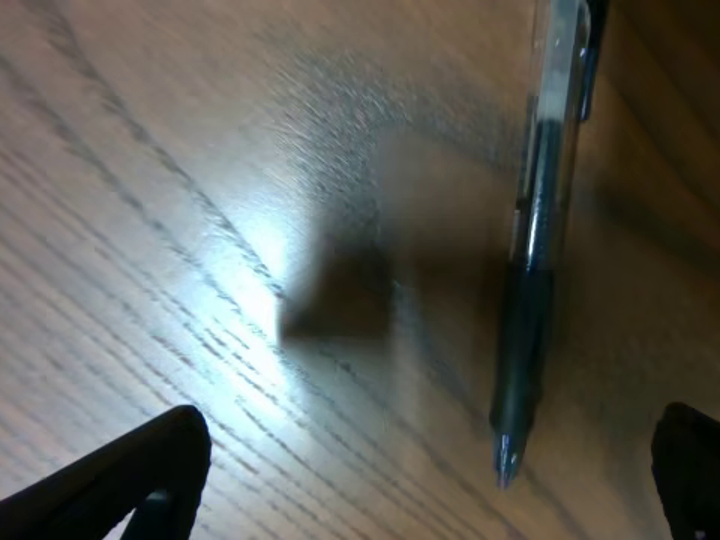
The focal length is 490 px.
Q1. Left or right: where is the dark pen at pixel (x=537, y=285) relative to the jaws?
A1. I'd say right.

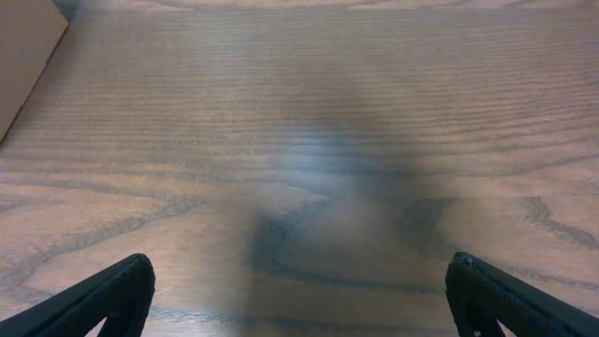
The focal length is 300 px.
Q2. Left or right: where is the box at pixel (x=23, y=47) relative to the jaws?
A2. I'd say left.

